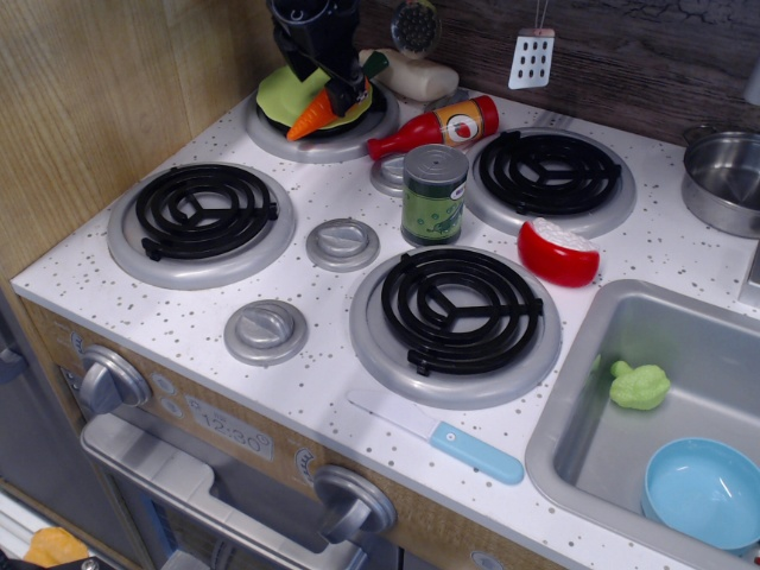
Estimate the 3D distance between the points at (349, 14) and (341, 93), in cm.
5.5
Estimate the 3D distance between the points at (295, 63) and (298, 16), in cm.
10.2
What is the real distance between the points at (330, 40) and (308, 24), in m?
0.04
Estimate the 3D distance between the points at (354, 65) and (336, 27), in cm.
2.9
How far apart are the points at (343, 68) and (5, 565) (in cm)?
38.7
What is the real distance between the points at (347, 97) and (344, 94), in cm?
0.7
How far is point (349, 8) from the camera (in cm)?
51.6
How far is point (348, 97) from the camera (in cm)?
55.4
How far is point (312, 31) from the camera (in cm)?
50.5
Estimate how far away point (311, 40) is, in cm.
51.3
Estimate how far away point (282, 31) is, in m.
0.56
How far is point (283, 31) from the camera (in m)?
0.56
